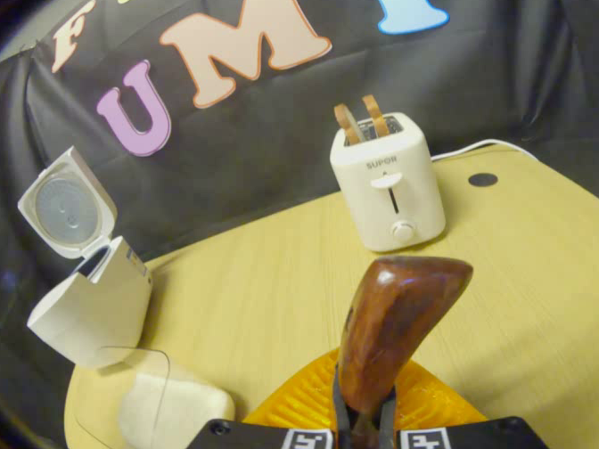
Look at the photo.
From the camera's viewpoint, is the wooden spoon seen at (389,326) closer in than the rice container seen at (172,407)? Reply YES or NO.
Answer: YES
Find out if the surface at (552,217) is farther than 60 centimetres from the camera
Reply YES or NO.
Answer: NO
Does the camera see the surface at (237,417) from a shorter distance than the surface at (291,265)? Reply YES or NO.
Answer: YES
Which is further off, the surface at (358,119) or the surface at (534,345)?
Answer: the surface at (358,119)
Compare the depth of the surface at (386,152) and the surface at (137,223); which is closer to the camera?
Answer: the surface at (386,152)
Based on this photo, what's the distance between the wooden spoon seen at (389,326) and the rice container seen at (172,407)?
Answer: 38.6 centimetres
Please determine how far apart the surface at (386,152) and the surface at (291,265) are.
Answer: 25.9 centimetres
